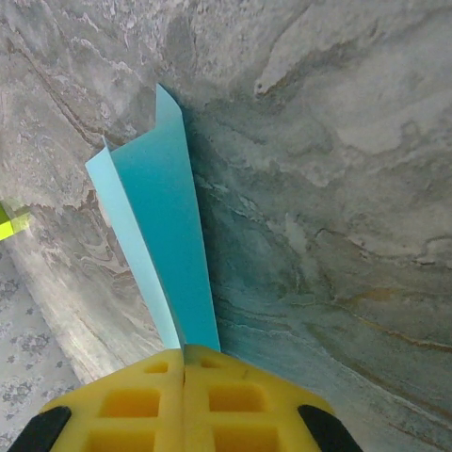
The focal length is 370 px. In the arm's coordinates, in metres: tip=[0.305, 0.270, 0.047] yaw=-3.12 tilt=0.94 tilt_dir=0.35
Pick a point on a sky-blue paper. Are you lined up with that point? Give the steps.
Sky-blue paper: pixel (165, 227)
Going straight down, the gripper lands at: (264, 305)
Gap right in the image ≈ -0.032 m
Gap up in the image ≈ 0.016 m
Image right, in the arm's axes = (cos(yaw), sin(yaw)) = (cos(-3.12), sin(-3.12)) = (-1.000, -0.022)
Image up, in the arm's axes = (-sin(yaw), cos(yaw)) = (0.022, -1.000)
Move = gap right × image right + gap up × image up = -0.032 × (-1.000, -0.022) + 0.016 × (0.022, -1.000) = (0.032, -0.015) m
New position = tip + move = (0.305, 0.270) + (0.032, -0.015) = (0.337, 0.255) m
Length of the move = √(0.032² + (-0.015)²) = 0.035 m
Lined up (within 0.02 m)? 0.035 ≥ 0.02, so no
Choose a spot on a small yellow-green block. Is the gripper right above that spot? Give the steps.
Small yellow-green block: pixel (5, 221)
Going straight down, the gripper lands at: (264, 305)
Gap right in the image ≈ -0.349 m
Gap up in the image ≈ -0.180 m, ignoring height (the point only appears above the landing spot because of the viewpoint)
Image right, in the arm's axes = (cos(yaw), sin(yaw)) = (cos(-3.12), sin(-3.12)) = (-1.000, -0.022)
Image up, in the arm's axes = (-sin(yaw), cos(yaw)) = (0.022, -1.000)
Move = gap right × image right + gap up × image up = -0.349 × (-1.000, -0.022) + (-0.180) × (0.022, -1.000) = (0.345, 0.188) m
New position = tip + move = (0.305, 0.270) + (0.345, 0.188) = (0.650, 0.458) m
Length of the move = √(0.345² + 0.188²) = 0.393 m
Lined up (within 0.02 m)? 0.393 ≥ 0.02, so no
